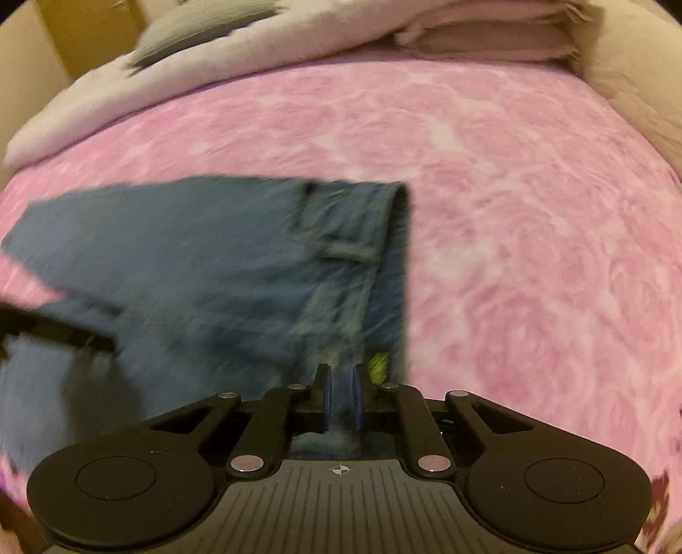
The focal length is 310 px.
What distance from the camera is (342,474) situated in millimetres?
52

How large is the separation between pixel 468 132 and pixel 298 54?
1.388 ft

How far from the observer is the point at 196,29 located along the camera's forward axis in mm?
525

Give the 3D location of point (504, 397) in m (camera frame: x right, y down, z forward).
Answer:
(0.114, 0.072, 0.182)

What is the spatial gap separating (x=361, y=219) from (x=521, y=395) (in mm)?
181

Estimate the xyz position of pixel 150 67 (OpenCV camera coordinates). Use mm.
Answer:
(-447, -541, 547)

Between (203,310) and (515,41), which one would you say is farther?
(515,41)

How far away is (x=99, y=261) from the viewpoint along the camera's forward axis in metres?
0.32

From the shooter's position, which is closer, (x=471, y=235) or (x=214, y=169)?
(x=471, y=235)

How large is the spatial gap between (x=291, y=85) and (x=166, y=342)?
0.48m

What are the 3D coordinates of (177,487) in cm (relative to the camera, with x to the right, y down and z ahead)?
(-2.8, 3.6, 4.5)

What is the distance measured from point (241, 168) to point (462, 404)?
37.1 centimetres

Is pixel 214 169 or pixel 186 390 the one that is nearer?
pixel 186 390

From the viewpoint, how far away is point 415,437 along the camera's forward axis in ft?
0.20

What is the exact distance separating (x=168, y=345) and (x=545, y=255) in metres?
0.32

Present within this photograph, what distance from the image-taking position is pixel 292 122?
406 millimetres

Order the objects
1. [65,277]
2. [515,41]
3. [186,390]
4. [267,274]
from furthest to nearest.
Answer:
1. [515,41]
2. [65,277]
3. [267,274]
4. [186,390]

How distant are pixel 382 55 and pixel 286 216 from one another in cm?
47.9

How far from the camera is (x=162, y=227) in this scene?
0.33 meters

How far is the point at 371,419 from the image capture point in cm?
8.4

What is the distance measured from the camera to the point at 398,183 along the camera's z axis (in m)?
0.27

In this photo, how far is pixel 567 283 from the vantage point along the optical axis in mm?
214

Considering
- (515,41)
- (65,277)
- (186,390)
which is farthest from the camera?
(515,41)
